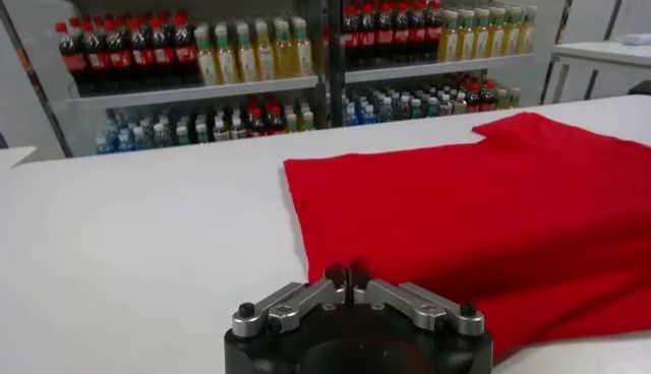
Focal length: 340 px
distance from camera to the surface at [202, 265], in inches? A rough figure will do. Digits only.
13
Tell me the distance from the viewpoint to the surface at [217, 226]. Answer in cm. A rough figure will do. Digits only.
37
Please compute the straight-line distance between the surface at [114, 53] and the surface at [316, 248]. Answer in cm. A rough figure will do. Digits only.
121
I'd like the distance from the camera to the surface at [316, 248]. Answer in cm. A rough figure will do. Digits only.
32
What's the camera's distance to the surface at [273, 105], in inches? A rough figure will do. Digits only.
55
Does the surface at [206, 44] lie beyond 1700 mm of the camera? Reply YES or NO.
NO.
